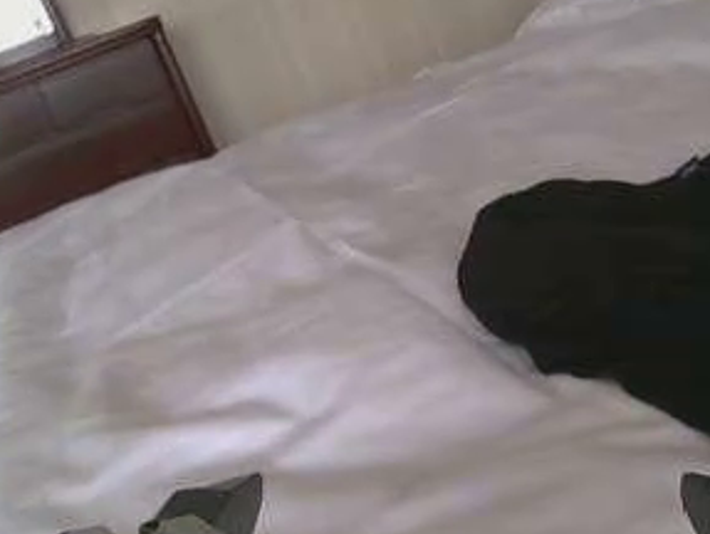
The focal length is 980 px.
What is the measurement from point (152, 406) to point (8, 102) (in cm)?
249.7

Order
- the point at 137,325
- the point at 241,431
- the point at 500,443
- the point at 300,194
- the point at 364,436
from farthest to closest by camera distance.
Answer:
the point at 300,194, the point at 137,325, the point at 241,431, the point at 364,436, the point at 500,443

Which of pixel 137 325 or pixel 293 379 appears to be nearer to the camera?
pixel 293 379

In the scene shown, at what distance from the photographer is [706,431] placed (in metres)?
0.308

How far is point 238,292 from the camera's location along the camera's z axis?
28.32 inches

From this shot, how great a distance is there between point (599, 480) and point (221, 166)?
3.396 ft

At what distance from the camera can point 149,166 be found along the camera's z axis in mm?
2997

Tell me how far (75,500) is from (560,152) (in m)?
0.442

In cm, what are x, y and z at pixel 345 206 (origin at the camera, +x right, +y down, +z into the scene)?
(-0.7, -4.9, 79.7)

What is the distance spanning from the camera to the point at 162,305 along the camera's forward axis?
78.1 centimetres

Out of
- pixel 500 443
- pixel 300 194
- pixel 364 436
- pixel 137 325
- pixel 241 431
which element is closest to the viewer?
pixel 500 443

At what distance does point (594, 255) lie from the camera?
468mm

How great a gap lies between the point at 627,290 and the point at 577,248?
0.074 m

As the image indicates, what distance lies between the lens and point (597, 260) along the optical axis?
46.0 cm

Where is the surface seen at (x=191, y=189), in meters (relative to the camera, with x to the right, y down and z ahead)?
(-0.188, -0.090, 1.153)

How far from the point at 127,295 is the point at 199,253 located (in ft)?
0.232

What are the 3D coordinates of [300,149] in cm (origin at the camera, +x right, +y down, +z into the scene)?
(-6.4, -14.1, 118.2)

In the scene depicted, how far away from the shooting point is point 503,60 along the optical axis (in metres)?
1.333

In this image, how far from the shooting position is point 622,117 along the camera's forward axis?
767mm

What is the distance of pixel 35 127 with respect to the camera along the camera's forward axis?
286.7cm

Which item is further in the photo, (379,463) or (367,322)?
(367,322)

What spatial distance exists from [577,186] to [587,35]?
63.1 centimetres
